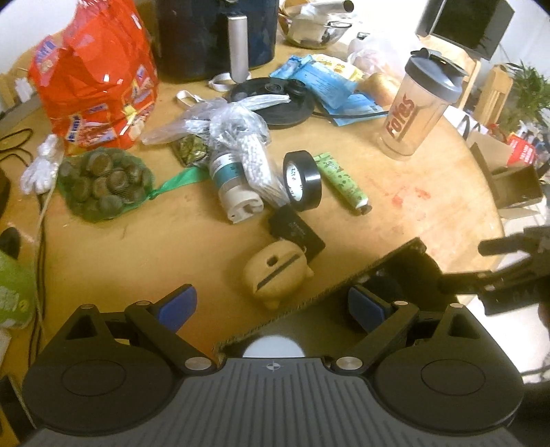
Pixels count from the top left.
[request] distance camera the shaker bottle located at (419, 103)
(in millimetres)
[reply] The camera is 286 millimetres from the shaker bottle located at (419, 103).
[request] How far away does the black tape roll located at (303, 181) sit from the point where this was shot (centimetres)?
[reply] Roughly 26.9 centimetres.
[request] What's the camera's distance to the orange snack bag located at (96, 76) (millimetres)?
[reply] About 198 millimetres from the camera.
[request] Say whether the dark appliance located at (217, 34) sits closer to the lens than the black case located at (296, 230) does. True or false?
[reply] False.
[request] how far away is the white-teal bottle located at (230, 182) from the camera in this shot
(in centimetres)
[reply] The white-teal bottle located at (230, 182) sits about 27.6 centimetres away.
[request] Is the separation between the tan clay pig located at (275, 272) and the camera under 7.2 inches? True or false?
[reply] False.
